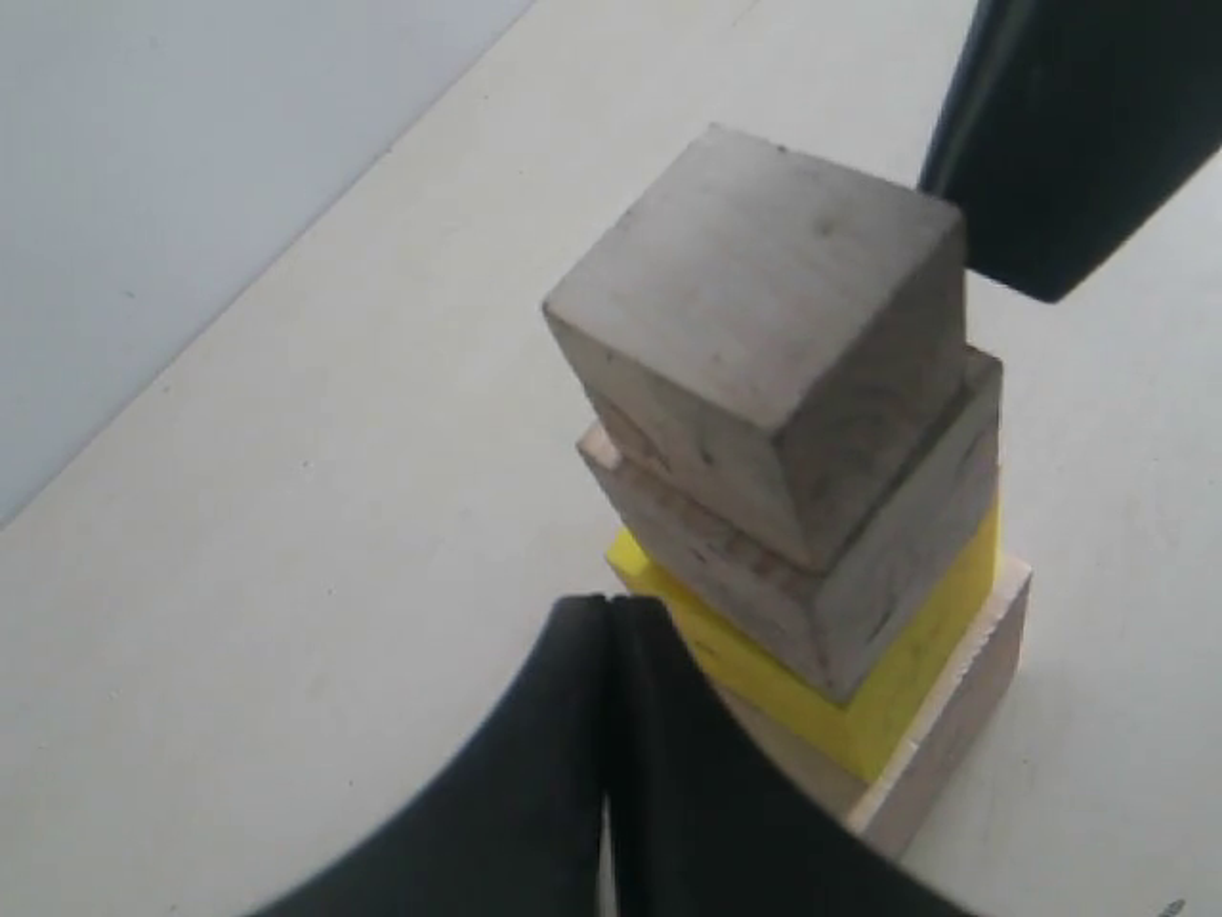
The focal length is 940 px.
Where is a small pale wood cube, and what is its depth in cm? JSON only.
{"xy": [757, 329], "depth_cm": 11.1}
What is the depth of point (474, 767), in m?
0.077
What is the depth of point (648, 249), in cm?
12.2
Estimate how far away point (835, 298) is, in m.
0.110
